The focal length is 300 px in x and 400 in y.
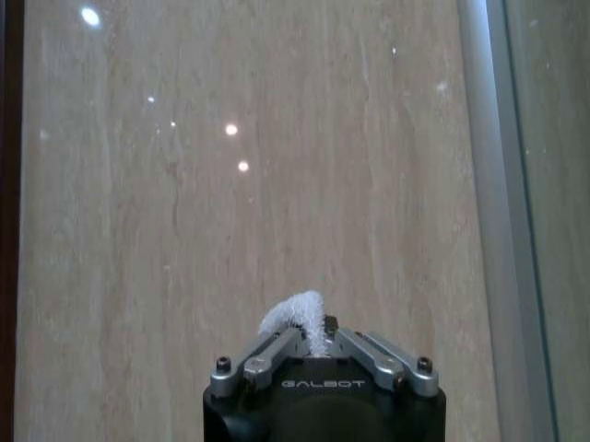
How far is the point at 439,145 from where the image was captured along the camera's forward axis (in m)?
0.337

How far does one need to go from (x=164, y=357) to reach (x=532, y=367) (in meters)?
0.344

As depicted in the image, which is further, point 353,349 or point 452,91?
point 452,91

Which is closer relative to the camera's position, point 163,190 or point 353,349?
point 353,349

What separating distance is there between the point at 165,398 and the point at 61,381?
9.5cm

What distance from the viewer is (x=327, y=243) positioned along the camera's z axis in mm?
313

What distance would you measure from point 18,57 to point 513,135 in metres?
0.492

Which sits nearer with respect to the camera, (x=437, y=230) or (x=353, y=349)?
(x=353, y=349)

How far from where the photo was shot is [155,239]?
0.295m

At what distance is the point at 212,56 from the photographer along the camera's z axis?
0.319 metres

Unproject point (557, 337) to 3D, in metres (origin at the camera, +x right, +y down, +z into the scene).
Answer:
(0.240, 0.077, 0.278)

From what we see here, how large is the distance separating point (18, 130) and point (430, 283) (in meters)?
0.432

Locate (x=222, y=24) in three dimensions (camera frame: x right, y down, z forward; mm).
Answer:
(-84, -165, 324)

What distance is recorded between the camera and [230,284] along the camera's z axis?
0.298 metres

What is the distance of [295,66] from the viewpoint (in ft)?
1.077

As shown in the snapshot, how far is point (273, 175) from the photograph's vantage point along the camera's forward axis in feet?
1.029

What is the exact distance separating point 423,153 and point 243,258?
21.5 cm

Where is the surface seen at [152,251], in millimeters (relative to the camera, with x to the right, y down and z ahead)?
(-145, 18, 293)

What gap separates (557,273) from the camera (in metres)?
0.284

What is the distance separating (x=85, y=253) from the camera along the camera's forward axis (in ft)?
0.943

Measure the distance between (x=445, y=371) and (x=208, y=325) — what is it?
9.69 inches
